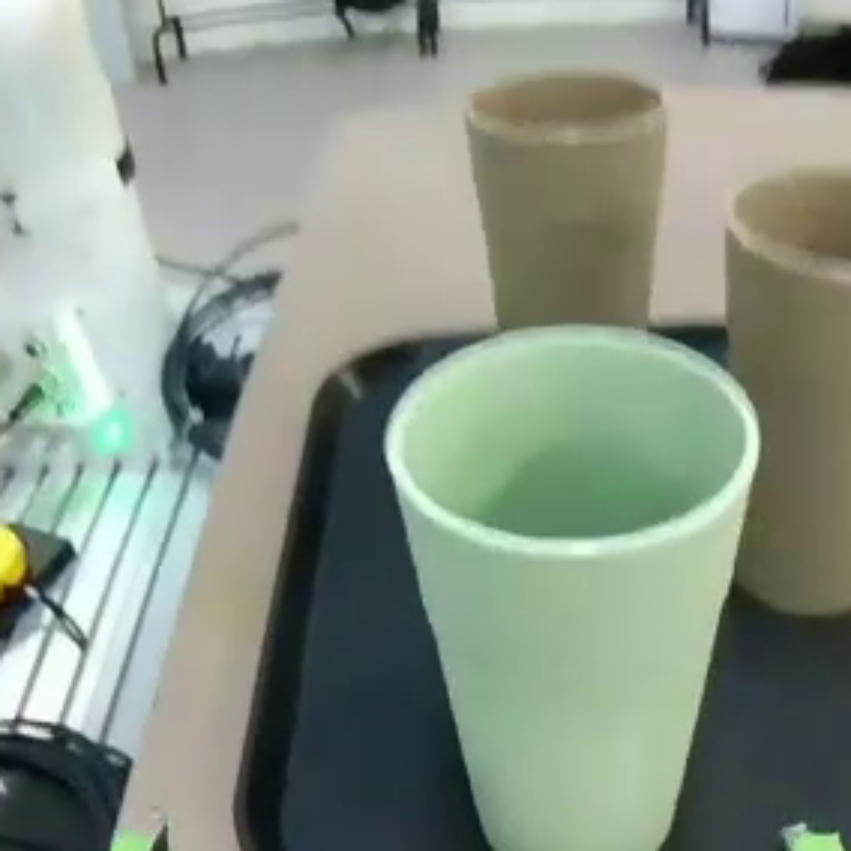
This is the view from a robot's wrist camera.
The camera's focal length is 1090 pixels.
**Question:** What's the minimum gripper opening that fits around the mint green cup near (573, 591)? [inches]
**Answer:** That'd be about 2.9 inches.

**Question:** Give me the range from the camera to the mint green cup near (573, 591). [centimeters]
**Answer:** Maybe 22.9 centimeters.

